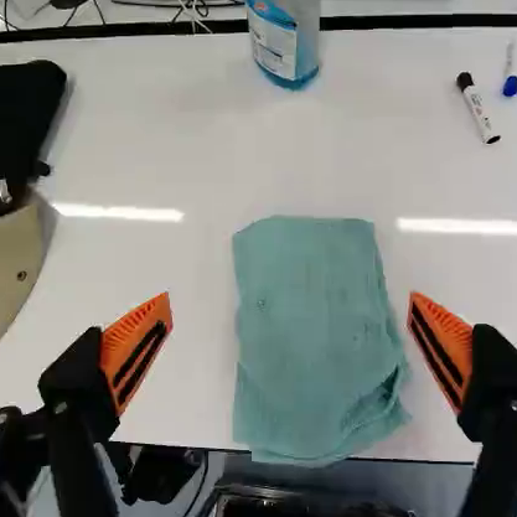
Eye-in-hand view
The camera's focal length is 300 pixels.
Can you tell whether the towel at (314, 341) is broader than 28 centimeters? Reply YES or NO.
NO
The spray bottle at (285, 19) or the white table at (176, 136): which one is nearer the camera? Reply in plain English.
The spray bottle at (285, 19) and the white table at (176, 136) differ in depth, and the closer of them is the spray bottle.
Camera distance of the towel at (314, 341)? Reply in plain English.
The z-distance from the camera to the towel at (314, 341) is 28.9 centimeters.
